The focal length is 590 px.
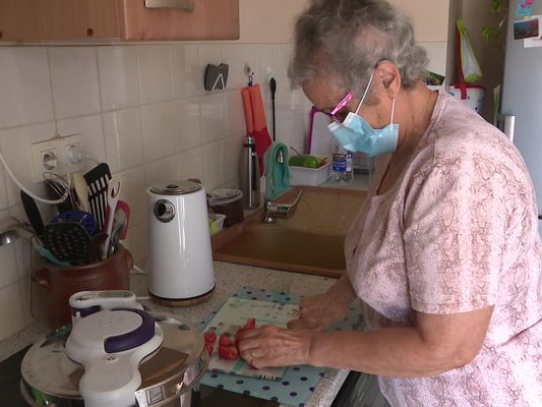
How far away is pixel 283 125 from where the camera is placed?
7.74 ft

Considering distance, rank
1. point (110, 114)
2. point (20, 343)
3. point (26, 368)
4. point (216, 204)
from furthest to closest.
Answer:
1. point (216, 204)
2. point (110, 114)
3. point (20, 343)
4. point (26, 368)

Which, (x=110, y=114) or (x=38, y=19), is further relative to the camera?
(x=110, y=114)

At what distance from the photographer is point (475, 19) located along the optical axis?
2.93 metres

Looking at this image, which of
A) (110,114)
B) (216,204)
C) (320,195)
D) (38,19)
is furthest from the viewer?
(320,195)

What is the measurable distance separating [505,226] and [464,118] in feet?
0.62

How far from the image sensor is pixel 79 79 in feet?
4.13

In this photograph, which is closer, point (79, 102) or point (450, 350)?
point (450, 350)

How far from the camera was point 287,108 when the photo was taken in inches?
93.3

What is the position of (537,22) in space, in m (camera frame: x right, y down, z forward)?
(1.04, -0.71, 2.33)

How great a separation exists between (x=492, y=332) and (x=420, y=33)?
1.80 m

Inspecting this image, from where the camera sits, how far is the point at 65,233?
1.08 m

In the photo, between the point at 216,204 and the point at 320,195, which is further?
the point at 320,195

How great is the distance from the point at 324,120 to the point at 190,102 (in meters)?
0.90

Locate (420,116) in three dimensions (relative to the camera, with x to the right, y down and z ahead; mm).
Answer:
(245, -142, 973)

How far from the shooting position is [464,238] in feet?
2.58

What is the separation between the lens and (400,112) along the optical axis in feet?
3.15

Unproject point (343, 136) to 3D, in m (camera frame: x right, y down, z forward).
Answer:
(0.12, -0.11, 1.02)

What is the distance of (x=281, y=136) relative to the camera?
2354mm

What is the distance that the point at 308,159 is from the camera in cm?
227

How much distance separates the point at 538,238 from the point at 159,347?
62 cm

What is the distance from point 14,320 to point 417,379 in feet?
2.57

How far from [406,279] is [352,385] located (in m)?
0.30
